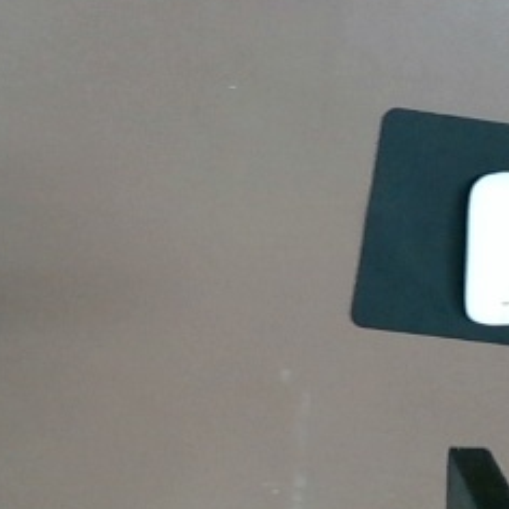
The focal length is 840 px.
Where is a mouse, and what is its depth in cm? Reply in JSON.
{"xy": [507, 249], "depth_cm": 58.7}
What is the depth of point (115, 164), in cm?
58.6
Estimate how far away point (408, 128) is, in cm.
59.2
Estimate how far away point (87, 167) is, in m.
0.585
